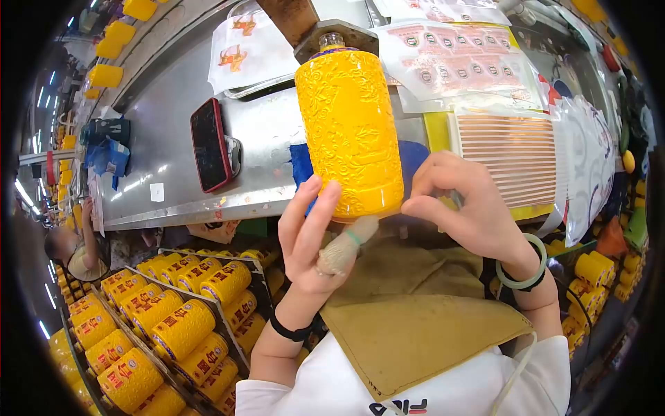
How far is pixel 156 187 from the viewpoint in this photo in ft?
1.25

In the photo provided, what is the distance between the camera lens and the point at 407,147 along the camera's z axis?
25.2 centimetres

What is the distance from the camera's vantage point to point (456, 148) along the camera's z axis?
247 millimetres

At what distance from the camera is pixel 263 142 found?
0.32m

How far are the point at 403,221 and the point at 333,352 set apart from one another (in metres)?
0.19

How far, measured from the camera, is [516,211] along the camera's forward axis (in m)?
0.25

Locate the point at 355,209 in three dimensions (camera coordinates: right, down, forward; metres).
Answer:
(0.014, 0.008, 0.186)

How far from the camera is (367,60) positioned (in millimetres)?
153

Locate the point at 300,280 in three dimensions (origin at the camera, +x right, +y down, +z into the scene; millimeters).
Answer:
(-36, 74, 186)

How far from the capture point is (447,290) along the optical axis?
0.32 m

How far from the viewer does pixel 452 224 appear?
16.8cm

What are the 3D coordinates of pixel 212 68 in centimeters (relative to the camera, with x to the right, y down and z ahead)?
(-24.9, -26.1, 30.3)

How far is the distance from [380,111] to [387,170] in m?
0.05

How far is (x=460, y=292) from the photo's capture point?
32.1cm

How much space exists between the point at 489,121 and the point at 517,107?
75 millimetres

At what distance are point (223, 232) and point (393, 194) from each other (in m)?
0.65

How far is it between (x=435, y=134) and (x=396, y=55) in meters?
0.13
